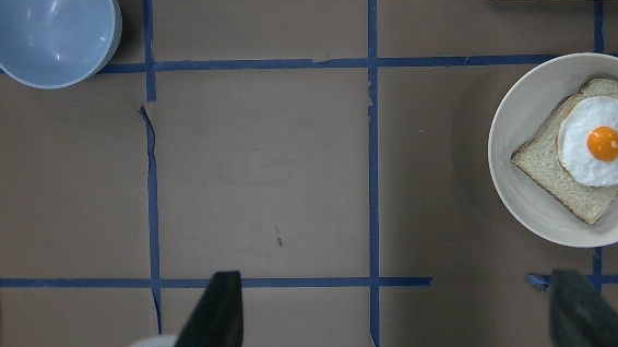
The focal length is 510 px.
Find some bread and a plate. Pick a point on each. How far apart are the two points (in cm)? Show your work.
Bread: at (585, 201), depth ≈ 51.9 cm
Plate: at (559, 78), depth ≈ 52.7 cm
Gap across the image ≈ 12.9 cm
Depth gap = 52.7 − 51.9 = 0.8 cm
Straight-line distance = √(gap across the image² + depth gap²) = √(12.9² + 0.8²) = 12.9 cm
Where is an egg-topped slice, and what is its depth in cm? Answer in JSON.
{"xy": [603, 139], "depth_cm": 50.7}
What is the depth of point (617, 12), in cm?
53.5
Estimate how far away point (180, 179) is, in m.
0.55
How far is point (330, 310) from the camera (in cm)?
55.1
